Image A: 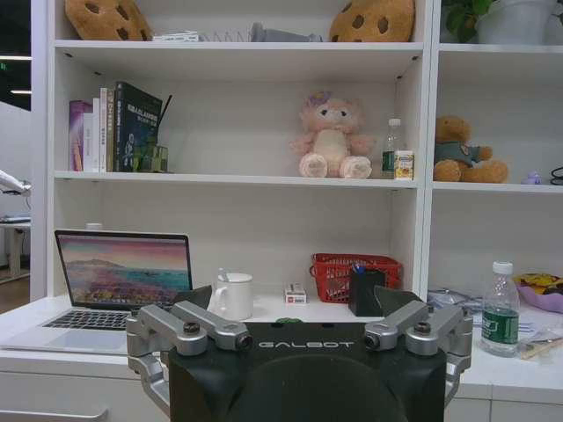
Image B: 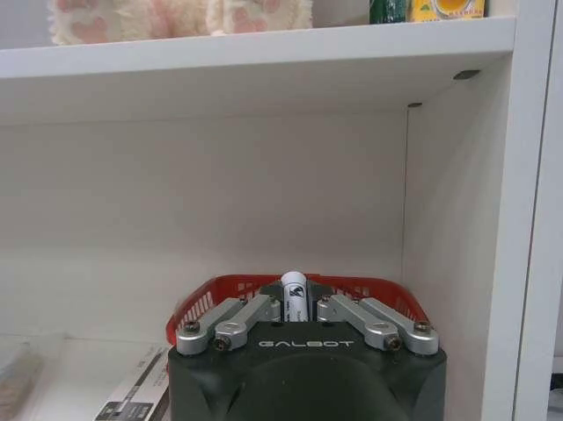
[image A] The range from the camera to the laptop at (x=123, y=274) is 30.7 inches.
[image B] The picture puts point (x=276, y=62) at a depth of 7.9 inches.
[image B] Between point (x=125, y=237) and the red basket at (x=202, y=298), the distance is 6.3 inches.
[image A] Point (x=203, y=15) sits 44.0 inches from the camera.
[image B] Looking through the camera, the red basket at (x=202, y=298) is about 16.4 inches away.
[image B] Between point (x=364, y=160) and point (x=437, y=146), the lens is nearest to point (x=437, y=146).
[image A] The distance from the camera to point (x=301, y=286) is 41.6 inches.
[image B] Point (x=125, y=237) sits 19.2 inches from the camera.
